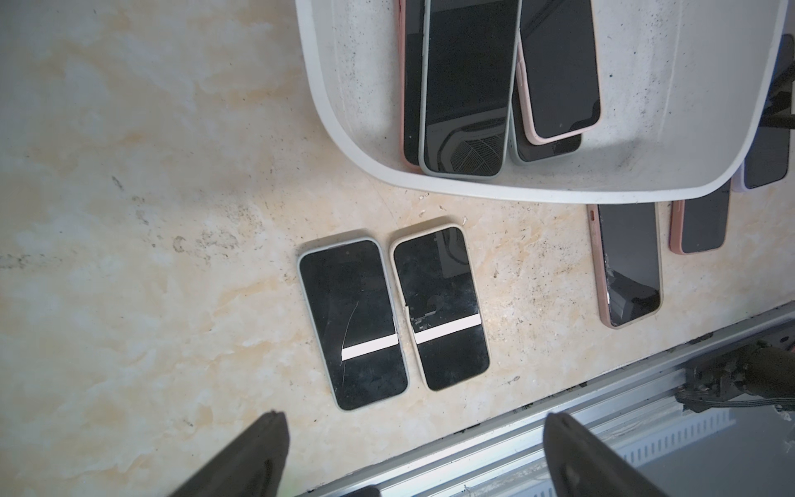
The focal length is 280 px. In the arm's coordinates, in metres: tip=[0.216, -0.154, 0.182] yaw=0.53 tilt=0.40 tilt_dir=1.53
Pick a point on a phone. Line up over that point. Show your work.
Phone: at (343, 270)
Where the gripper would land: (365, 295)
Error right in the image ≈ -0.018 m
Error up in the image ≈ 0.022 m
Image right, in the arm's axes = (cos(yaw), sin(yaw)) = (cos(0.53), sin(0.53)) = (0.863, 0.506)
Image up, in the arm's axes = (-sin(yaw), cos(yaw)) = (-0.506, 0.863)
Move = error right × image right + error up × image up = -0.018 × (0.863, 0.506) + 0.022 × (-0.506, 0.863) = (-0.027, 0.010) m
Goal = tip + move = (0.216, -0.154) + (-0.027, 0.010) = (0.189, -0.144) m
Length of the move = √((-0.027)² + 0.010²) = 0.029 m
Lined up to begin with (within 0.02 m)? 0.029 ≥ 0.02, so no
